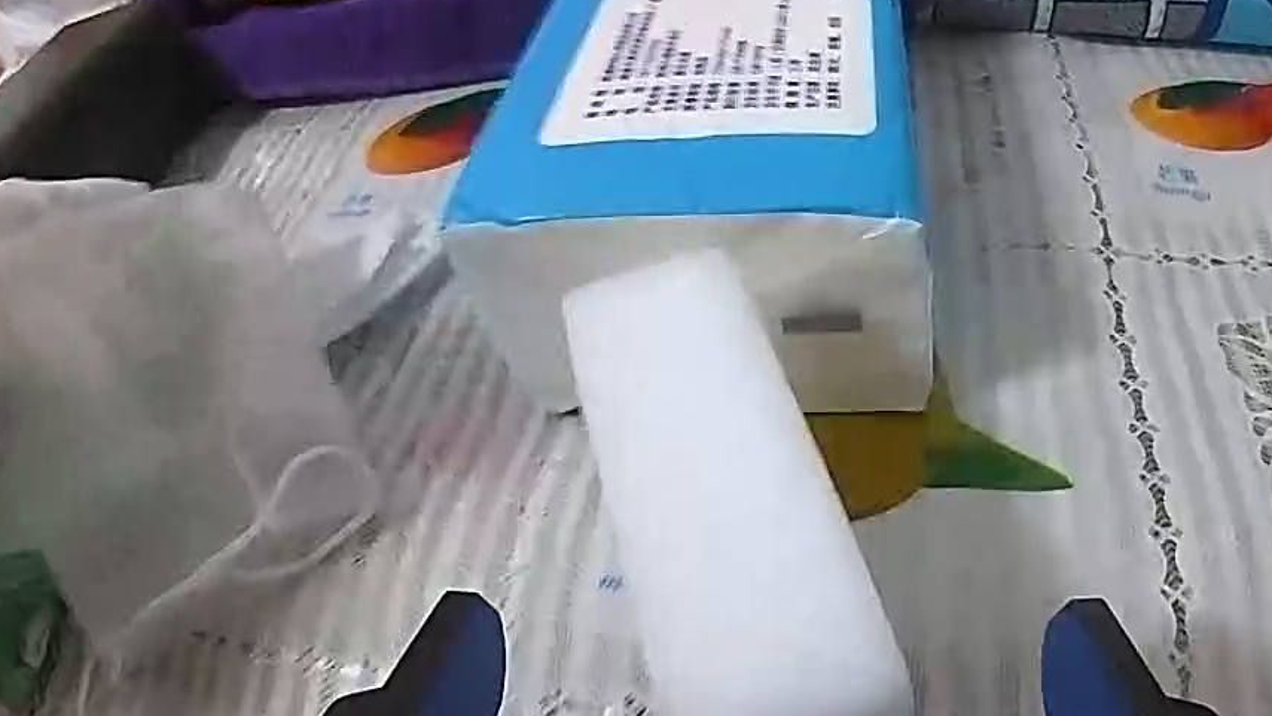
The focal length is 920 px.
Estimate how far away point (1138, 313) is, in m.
0.202
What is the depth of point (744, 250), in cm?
15.9
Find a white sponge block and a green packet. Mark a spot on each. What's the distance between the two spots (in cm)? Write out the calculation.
White sponge block: pixel (775, 672), depth ≈ 11.1 cm
Green packet: pixel (8, 624), depth ≈ 16.2 cm
Gap across the image ≈ 19.2 cm
Depth gap = 16.2 - 11.1 = 5.1 cm
Distance = sqrt(gap across the image^2 + depth gap^2) = sqrt(19.2^2 + 5.1^2) = 19.9 cm
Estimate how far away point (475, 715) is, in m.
0.099
